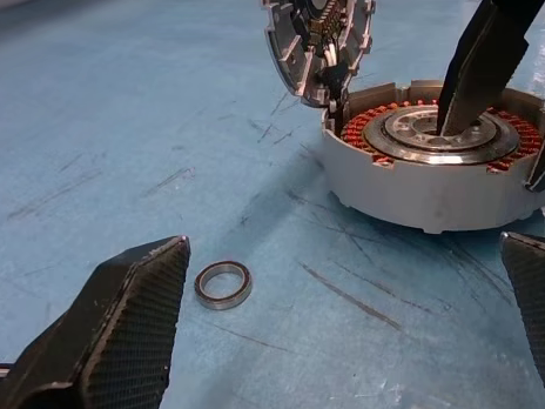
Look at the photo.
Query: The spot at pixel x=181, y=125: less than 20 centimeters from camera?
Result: no
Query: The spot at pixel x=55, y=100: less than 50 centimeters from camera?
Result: yes
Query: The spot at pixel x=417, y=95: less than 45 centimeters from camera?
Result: yes
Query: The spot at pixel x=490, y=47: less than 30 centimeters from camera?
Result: yes
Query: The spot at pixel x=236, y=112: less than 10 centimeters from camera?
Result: no
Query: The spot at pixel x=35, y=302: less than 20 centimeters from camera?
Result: yes
